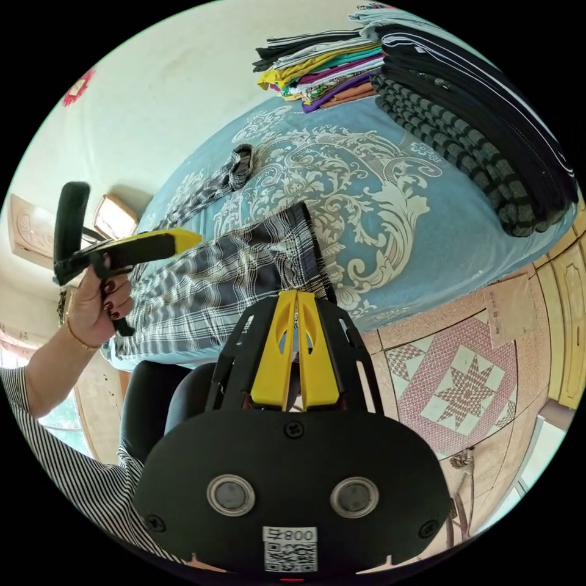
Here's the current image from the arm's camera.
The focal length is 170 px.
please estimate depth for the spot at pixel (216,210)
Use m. ~0.35 m
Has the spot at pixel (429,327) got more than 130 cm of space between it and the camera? no
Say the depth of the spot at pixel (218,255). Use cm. ~29 cm
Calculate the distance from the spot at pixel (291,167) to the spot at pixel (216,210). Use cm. ~20 cm
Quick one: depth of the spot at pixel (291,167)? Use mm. ~265 mm
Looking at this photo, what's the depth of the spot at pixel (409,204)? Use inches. ~6 in
